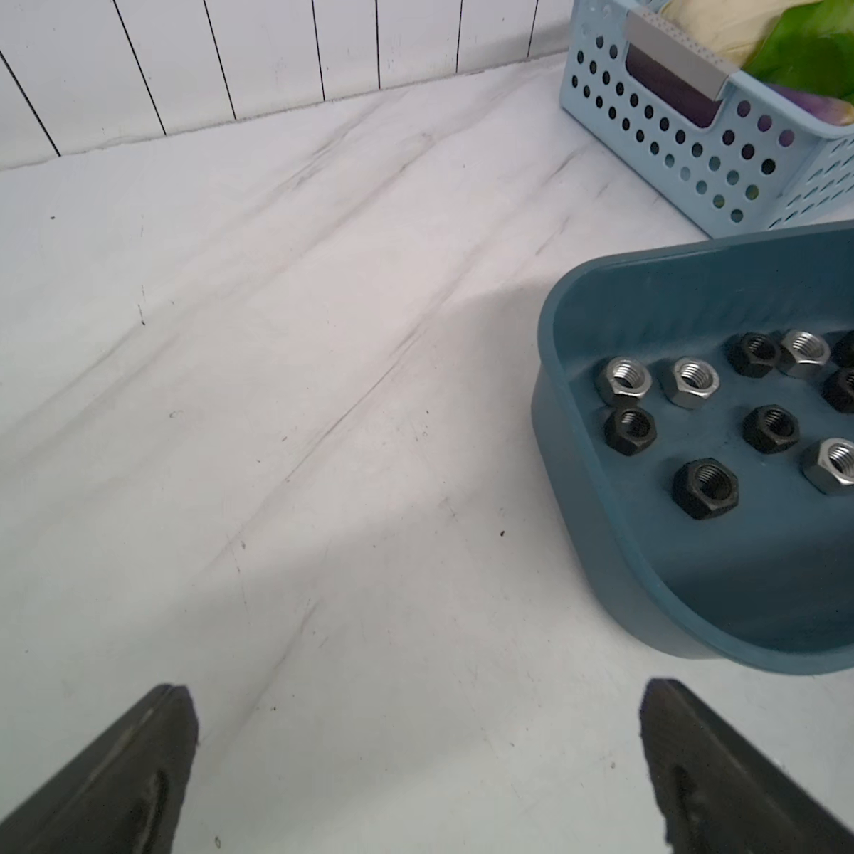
1. Is the silver nut seen at (837, 467) less than 18cm from the gripper's fingertips? Write 1 for yes and 0 for no.
0
2. Left or right of the claw is the dark teal storage box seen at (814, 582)?
Confirmed: right.
3. Must the end effector translate rightward to align with the black nut seen at (704, 482)? Write 1 for yes and 0 for no.
1
4. If the gripper moves 18cm in the direction it points, is it still short of the dark teal storage box, or not? Write 1 for yes and 0 for no.
0
5. Suppose you drive the end effector forward by 9cm. Would you still come up short of the black nut seen at (704, 482)? Write 1 for yes and 0 for no.
1
